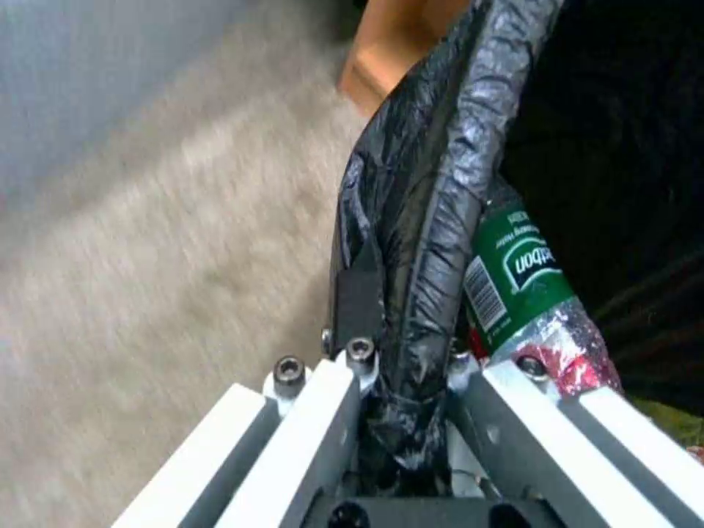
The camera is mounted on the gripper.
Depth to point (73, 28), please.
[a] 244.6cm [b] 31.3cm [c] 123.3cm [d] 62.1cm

b

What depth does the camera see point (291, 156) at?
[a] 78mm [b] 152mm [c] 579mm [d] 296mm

c

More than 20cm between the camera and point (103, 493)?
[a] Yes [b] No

a

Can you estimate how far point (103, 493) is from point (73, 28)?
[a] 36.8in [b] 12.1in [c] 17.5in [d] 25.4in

b

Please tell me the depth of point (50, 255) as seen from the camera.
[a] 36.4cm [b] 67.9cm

a

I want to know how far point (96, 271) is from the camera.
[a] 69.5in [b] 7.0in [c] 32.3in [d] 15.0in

d

